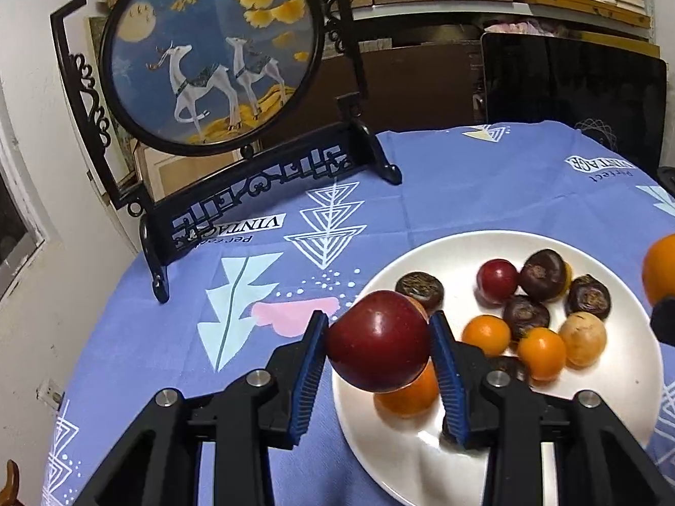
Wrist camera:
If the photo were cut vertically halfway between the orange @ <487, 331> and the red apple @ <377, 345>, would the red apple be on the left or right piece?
left
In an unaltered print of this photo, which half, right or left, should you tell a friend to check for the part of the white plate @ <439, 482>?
right
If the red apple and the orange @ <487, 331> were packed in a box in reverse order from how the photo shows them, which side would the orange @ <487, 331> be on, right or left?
left
